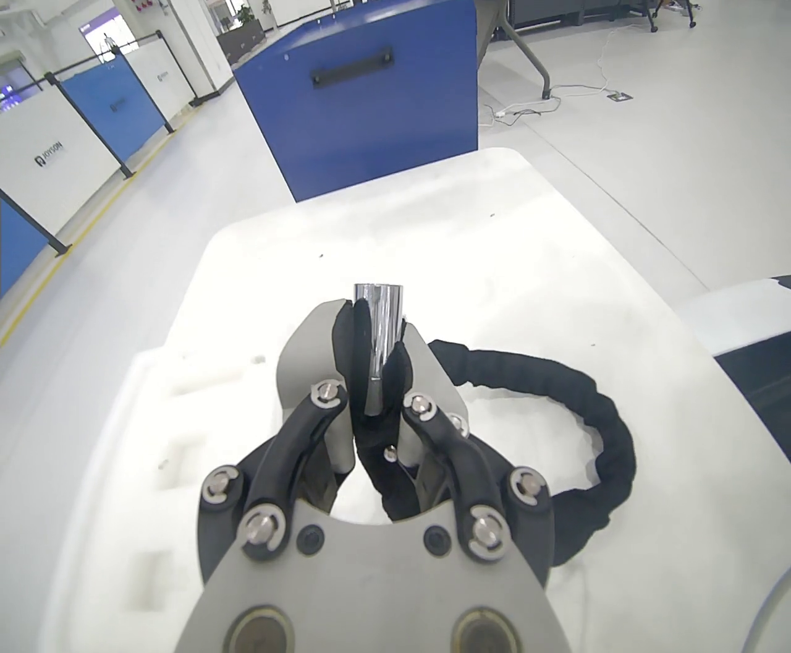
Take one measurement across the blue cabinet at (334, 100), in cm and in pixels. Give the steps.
True size: about 39.8 cm
Edges: (258, 123), (475, 59)
Apparent size = sqrt((475 - 258)^2 + (123 - 59)^2) = 226 px
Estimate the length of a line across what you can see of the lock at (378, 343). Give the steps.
True size: about 4.9 cm
Edges: (378, 284), (378, 414)
Apparent size = 414 - 284 = 130 px
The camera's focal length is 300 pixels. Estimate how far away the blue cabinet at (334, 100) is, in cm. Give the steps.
Depth = focal length * true size / apparent size = 300 * 39.8 / 226 = 52.8 cm
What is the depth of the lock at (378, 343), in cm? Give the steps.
Depth = focal length * true size / apparent size = 300 * 4.9 / 130 = 11.3 cm
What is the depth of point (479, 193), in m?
0.457
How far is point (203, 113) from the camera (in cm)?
435.3
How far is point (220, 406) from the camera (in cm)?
29.0
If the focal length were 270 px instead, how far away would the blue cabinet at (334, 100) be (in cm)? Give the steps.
Depth = focal length * true size / apparent size = 270 * 39.8 / 226 = 47.5 cm
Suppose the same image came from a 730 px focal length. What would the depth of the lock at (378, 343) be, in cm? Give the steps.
Depth = focal length * true size / apparent size = 730 * 4.9 / 130 = 27.5 cm
